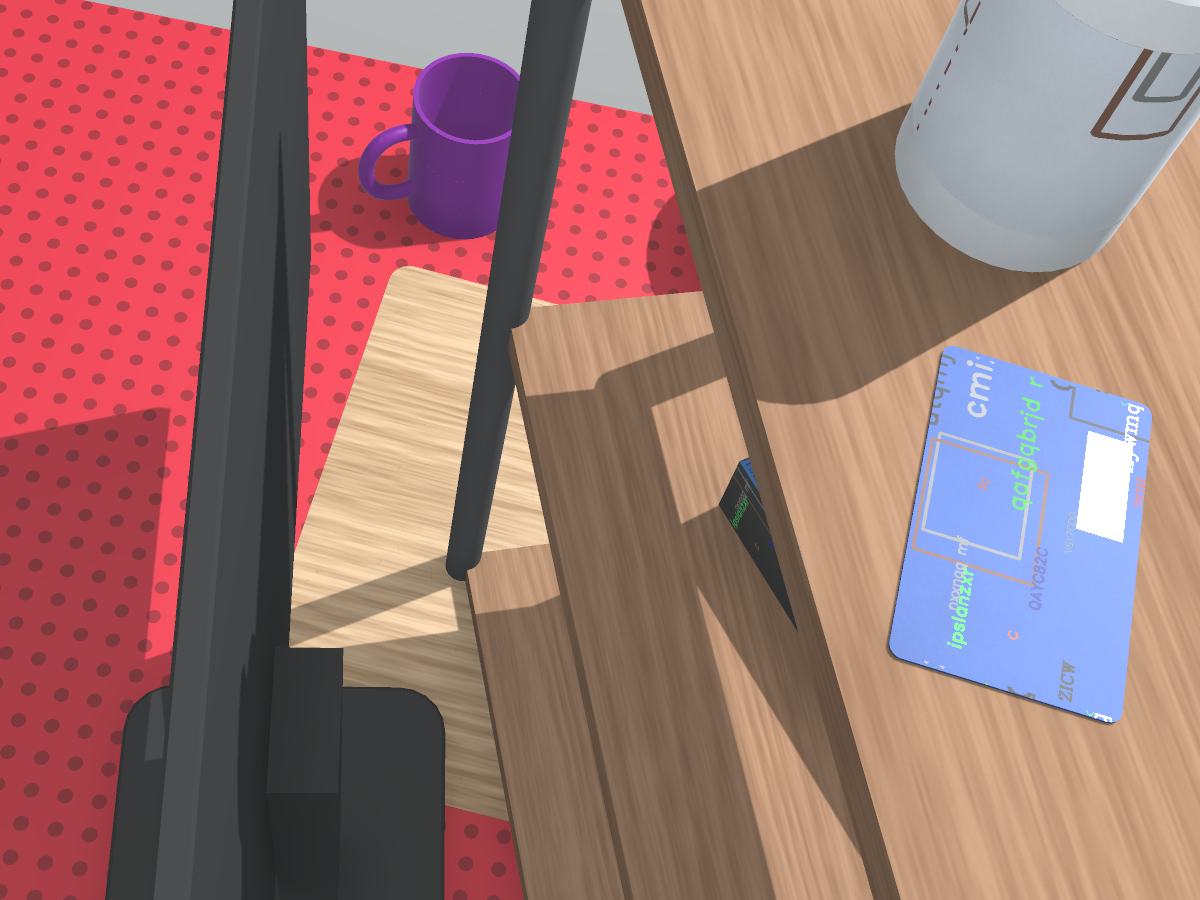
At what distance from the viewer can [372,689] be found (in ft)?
2.837

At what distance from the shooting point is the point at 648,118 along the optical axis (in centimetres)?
109.9

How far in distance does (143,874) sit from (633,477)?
1.153 feet

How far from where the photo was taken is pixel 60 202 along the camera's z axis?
3.267 feet

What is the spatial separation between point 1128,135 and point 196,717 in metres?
0.243

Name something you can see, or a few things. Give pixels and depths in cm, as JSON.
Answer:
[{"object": "mug", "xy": [447, 164], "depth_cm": 96.4}]

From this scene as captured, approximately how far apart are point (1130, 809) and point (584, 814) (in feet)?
1.742

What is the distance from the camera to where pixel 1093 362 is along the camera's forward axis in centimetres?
39.6

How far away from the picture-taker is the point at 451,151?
0.952 metres

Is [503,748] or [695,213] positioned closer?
[695,213]

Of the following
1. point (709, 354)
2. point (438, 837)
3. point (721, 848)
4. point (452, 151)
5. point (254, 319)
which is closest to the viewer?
point (254, 319)

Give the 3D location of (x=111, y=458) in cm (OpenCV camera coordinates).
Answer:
(-28.4, 0.5, 91.8)

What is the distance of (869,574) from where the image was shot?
35.8cm

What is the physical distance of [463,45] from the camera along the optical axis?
137.0 centimetres

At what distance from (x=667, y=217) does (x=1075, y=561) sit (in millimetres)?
721

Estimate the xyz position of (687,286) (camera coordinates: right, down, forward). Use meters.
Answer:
(0.057, -0.107, 1.037)

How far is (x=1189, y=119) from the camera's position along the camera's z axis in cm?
36.3

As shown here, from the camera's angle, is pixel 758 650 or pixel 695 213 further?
pixel 758 650
